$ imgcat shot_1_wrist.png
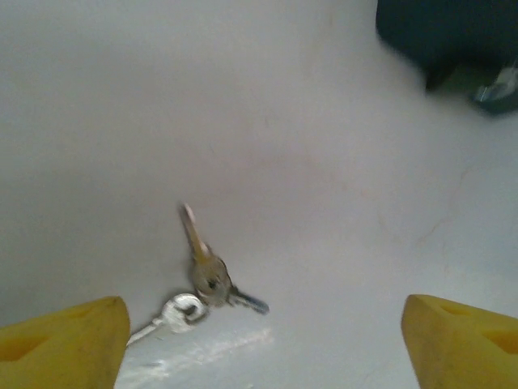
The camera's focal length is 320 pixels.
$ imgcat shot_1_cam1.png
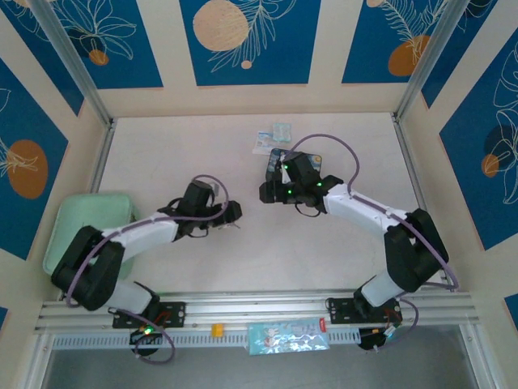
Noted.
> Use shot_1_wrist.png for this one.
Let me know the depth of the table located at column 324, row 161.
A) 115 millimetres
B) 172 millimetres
B
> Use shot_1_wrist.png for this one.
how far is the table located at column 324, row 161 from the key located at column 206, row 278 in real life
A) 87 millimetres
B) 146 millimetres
A
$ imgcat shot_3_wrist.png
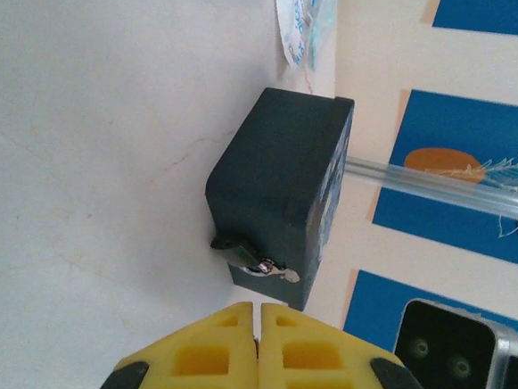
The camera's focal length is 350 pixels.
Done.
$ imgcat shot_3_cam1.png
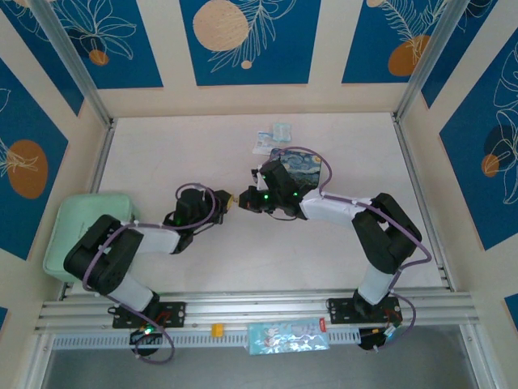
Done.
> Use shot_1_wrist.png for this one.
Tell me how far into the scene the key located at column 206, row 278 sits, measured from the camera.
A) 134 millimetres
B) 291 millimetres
A
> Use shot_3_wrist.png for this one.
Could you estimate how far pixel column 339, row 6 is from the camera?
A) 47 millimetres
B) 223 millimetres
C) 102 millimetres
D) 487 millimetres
D
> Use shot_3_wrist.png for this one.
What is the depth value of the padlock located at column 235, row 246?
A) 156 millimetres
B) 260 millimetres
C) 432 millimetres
B
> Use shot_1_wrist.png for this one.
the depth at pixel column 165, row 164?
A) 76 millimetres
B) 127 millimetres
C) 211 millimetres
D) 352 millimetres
B
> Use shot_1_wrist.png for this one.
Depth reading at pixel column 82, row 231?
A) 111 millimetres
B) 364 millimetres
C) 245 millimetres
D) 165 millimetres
A
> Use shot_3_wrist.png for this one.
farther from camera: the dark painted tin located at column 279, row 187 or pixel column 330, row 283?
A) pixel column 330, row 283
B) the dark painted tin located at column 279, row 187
A
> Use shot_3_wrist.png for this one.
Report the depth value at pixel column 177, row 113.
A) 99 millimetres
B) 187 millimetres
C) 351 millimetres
B
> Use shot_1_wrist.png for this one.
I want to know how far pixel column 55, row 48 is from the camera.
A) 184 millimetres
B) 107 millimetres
B
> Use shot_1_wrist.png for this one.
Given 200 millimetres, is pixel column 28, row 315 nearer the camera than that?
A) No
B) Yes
B
